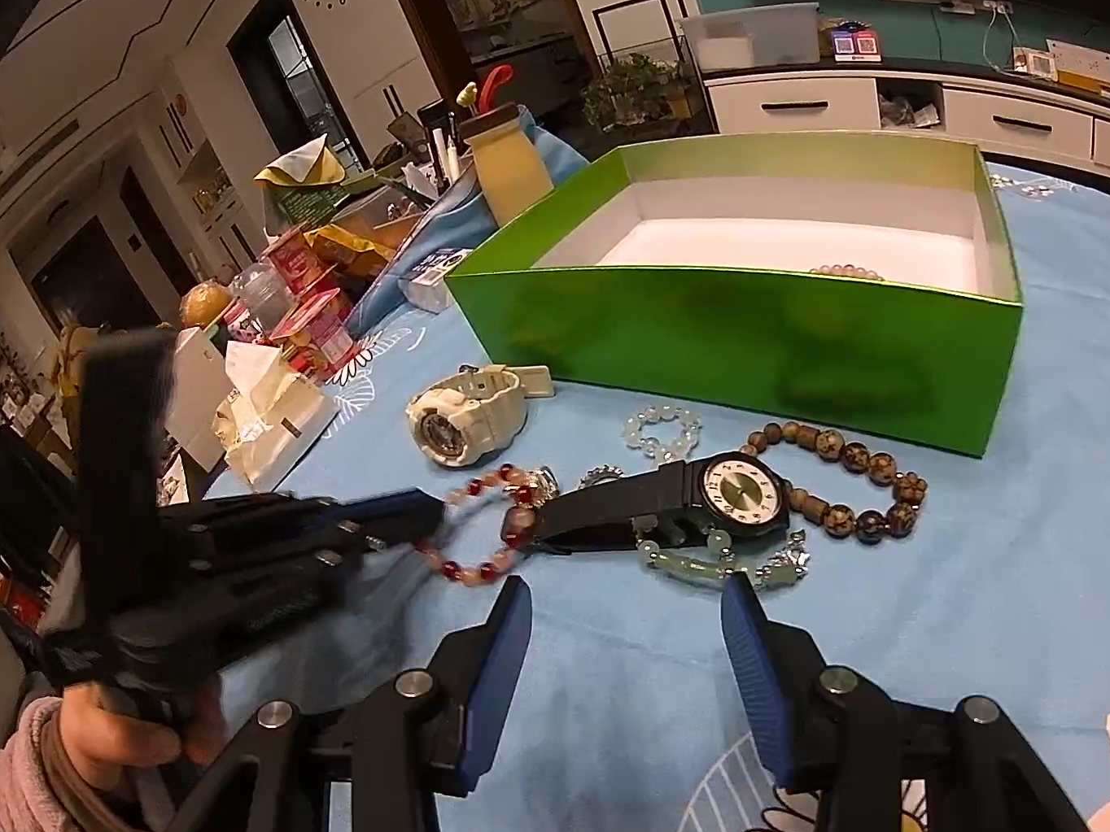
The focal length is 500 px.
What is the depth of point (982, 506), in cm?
15.6
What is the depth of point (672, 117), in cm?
164.3
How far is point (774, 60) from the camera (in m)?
1.268
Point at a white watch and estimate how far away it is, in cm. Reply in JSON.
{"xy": [467, 419], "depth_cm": 23.5}
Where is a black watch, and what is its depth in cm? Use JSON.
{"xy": [719, 496], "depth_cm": 16.8}
